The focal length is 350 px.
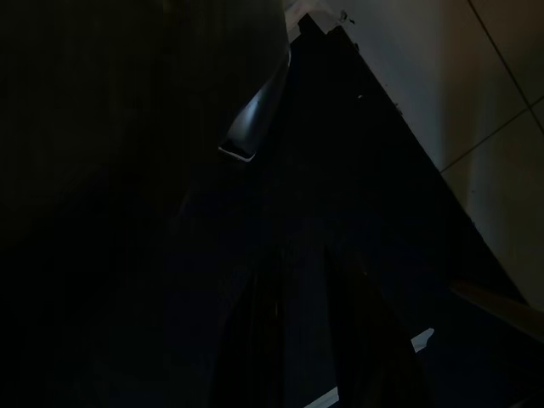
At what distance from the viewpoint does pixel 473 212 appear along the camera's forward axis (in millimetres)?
635

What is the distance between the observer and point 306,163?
60.0cm

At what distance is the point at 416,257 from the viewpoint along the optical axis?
65.1 cm

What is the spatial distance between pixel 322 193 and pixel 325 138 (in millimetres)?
98

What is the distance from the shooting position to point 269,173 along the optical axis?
605 mm

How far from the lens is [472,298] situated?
0.611 m

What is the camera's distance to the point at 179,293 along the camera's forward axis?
0.685 meters

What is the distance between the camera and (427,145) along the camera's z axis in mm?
599

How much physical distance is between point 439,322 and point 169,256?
0.547 meters

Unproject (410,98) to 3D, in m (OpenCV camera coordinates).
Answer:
(0.235, -0.171, 0.574)

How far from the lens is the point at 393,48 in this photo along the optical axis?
550 millimetres

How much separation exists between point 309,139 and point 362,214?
0.553ft

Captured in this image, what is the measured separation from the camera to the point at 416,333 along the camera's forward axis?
689 millimetres

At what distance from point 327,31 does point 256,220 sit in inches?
13.31

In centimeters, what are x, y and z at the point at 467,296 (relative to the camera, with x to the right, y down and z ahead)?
(36.1, 17.7, 62.7)

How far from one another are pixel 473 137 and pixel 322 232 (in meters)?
0.313

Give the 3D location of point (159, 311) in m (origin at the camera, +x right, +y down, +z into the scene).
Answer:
(-0.228, 0.229, 0.702)

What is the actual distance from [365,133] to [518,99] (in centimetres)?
26.7
